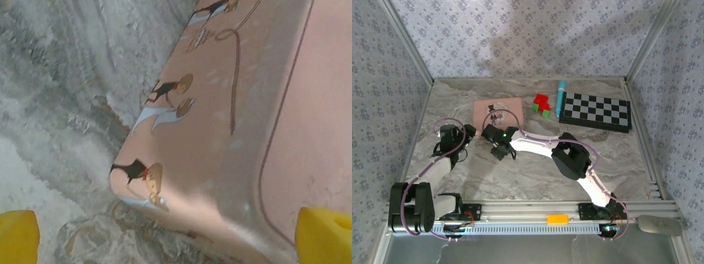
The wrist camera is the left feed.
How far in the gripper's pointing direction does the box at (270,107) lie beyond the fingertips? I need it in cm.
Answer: Approx. 4.1 centimeters.
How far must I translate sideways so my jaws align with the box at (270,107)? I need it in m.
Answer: 0.039 meters to the right, more or less.
